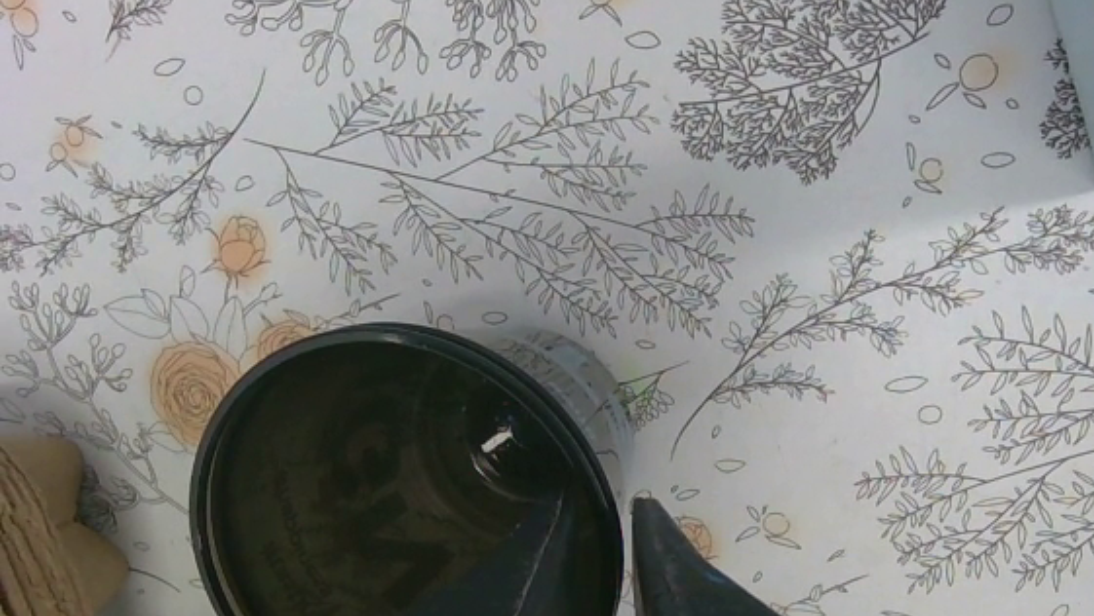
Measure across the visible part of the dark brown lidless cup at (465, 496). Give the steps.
Actual size ≈ 9.0 cm
Opposite edges: (199, 448), (619, 525)
Apparent size = √((619 - 199)² + (525 - 448)²) = 427 px
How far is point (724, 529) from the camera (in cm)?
23.9
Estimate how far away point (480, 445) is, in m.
0.230
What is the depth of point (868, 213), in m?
0.208
